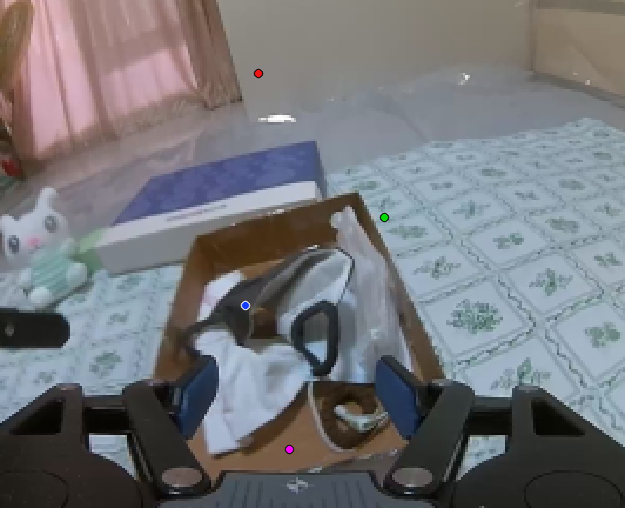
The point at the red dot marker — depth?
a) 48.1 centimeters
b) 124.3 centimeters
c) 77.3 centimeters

b) 124.3 centimeters

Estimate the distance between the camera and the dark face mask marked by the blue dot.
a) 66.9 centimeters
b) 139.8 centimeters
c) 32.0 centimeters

c) 32.0 centimeters

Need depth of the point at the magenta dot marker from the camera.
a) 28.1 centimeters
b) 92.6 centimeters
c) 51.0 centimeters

a) 28.1 centimeters

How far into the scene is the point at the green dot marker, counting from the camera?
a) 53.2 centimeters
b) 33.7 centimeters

a) 53.2 centimeters

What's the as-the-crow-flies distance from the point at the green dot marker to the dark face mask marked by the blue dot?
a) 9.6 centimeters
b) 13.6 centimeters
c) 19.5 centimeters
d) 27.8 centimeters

d) 27.8 centimeters

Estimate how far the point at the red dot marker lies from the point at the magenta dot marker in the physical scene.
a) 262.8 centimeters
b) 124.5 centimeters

b) 124.5 centimeters

